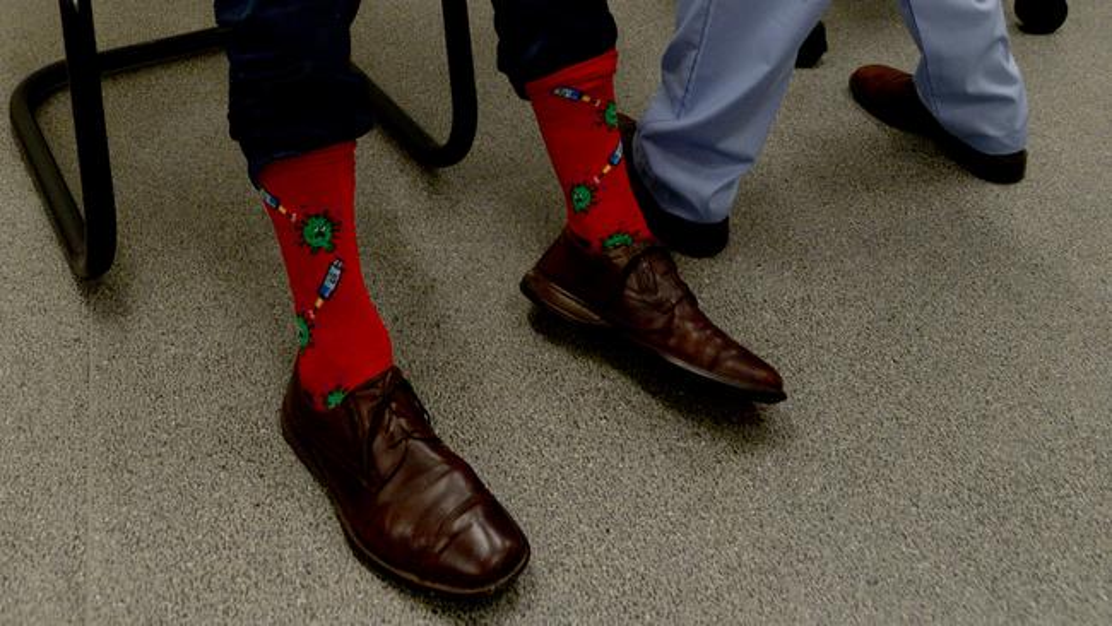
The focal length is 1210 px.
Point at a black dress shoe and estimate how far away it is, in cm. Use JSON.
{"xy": [921, 120], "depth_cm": 153.0}
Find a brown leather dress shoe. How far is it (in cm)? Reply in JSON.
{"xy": [645, 312], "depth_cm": 114.3}
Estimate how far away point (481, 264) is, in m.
1.33
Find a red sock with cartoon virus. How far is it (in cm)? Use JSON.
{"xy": [325, 272], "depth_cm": 100.4}
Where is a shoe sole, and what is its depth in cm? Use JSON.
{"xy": [592, 318], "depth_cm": 117.4}
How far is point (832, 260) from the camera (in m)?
1.33
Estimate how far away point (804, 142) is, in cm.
153.6
